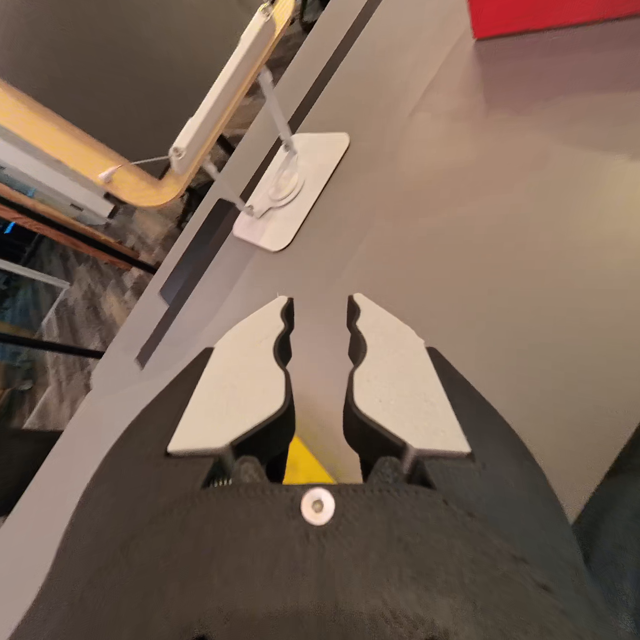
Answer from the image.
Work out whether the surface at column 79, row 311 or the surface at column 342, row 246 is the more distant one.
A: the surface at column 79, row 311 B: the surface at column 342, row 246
A: the surface at column 79, row 311
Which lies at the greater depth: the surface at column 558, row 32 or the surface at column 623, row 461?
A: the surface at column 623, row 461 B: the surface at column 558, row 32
B: the surface at column 558, row 32
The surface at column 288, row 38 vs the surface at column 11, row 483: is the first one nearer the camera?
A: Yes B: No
B: No
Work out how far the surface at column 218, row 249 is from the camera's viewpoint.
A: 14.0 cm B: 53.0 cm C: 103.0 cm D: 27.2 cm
B: 53.0 cm
